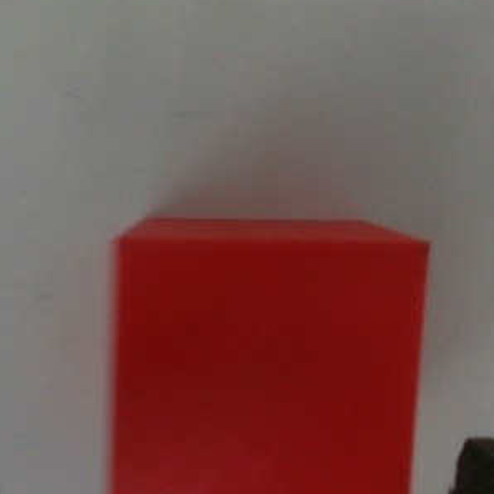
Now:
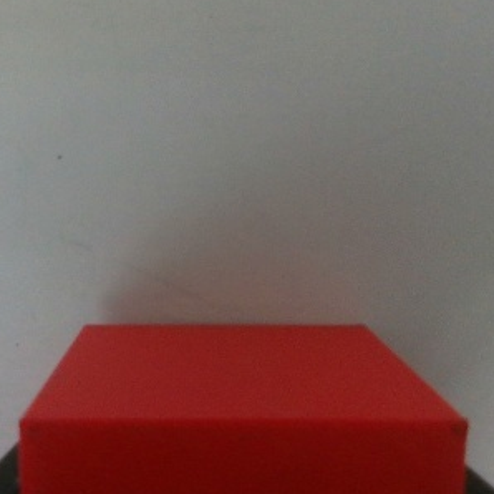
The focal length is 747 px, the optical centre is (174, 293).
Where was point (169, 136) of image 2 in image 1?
out of view
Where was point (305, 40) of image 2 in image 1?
out of view
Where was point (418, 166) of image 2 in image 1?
out of view
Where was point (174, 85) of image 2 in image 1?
out of view
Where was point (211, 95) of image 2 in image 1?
out of view
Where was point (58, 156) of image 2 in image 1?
out of view
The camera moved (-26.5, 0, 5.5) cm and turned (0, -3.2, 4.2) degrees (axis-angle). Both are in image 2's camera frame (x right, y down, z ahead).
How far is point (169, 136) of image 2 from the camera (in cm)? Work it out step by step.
In image 1: out of view, so can't triangulate
Depth ≈ 12.8 cm
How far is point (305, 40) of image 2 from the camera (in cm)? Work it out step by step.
In image 1: out of view, so can't triangulate
Depth ≈ 12.5 cm
